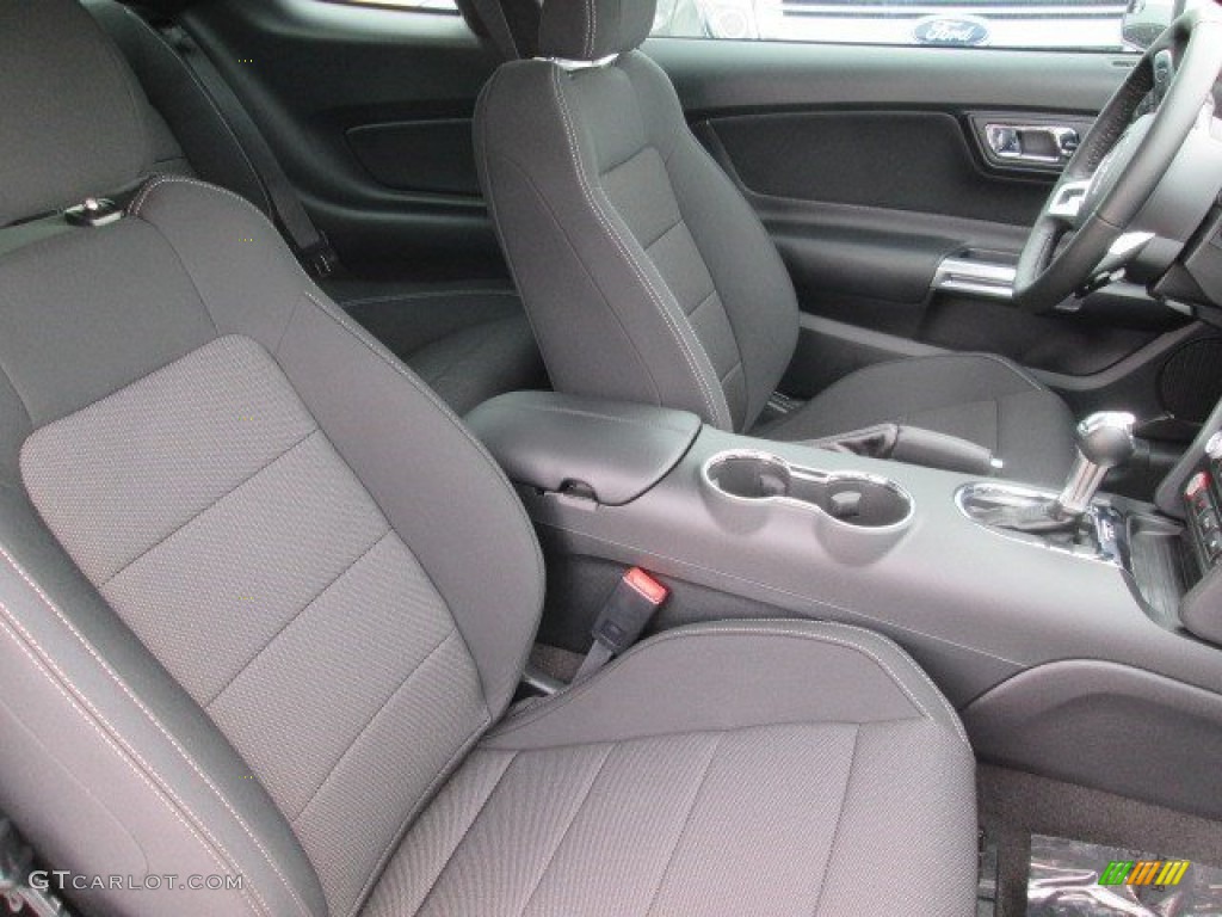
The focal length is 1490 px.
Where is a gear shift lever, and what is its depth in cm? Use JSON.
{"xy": [1075, 492], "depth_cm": 133.0}
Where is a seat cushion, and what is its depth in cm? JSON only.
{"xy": [949, 410], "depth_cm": 171.1}
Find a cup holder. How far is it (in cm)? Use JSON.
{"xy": [809, 491], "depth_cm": 139.9}
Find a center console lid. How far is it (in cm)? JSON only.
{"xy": [582, 443], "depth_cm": 145.5}
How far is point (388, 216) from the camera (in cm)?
219.3
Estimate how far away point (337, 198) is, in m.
2.196
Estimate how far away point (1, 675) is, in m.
1.001
